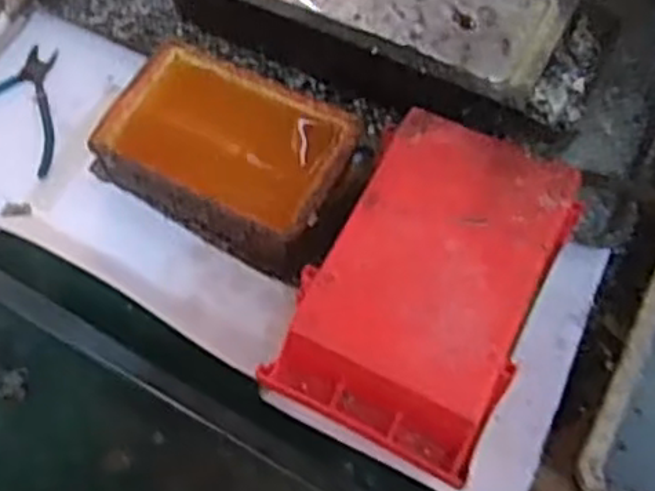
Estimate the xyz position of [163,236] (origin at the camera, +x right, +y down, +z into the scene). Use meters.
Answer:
(-0.144, -0.009, 0.752)

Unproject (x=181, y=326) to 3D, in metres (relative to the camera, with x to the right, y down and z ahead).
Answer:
(-0.114, 0.060, 0.675)

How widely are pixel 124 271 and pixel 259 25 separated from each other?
0.910 ft

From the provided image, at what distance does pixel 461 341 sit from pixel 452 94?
0.772 ft

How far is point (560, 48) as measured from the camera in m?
0.76

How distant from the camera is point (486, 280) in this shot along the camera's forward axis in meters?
0.62

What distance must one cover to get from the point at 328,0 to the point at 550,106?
0.689ft

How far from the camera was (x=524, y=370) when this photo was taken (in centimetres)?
71.6

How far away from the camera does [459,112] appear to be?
74.2cm

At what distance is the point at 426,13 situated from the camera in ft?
2.50

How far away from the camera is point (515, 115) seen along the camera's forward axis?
0.73 meters

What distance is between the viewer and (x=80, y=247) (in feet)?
2.44

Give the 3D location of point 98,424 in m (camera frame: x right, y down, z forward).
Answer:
(-0.380, 0.288, 1.445)

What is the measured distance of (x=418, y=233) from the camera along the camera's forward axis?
2.037 ft

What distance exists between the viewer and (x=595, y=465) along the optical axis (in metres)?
0.61

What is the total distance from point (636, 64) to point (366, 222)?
1.221ft
